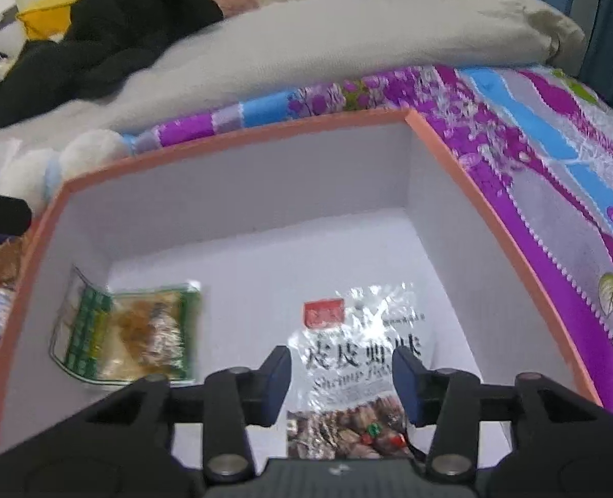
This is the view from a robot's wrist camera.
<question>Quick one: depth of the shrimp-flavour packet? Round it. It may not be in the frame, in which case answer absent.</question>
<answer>28 centimetres</answer>
